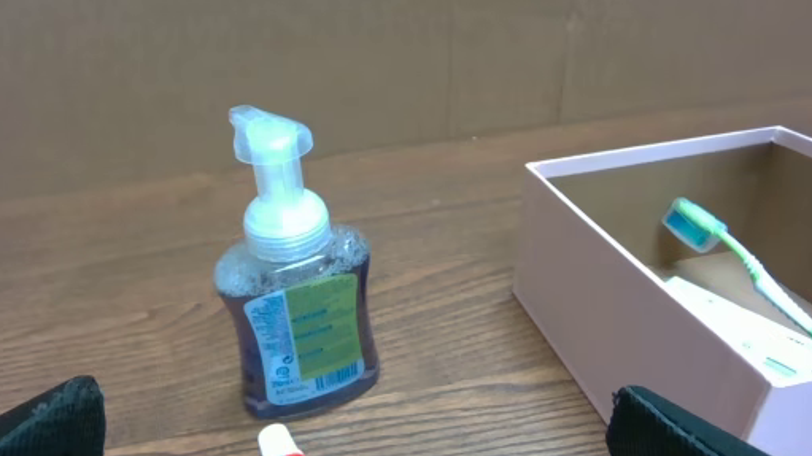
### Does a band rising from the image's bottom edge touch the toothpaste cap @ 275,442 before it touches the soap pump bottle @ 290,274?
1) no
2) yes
2)

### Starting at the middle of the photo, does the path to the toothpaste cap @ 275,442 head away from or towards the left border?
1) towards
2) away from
1)

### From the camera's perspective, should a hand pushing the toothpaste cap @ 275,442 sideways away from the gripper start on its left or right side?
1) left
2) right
2)

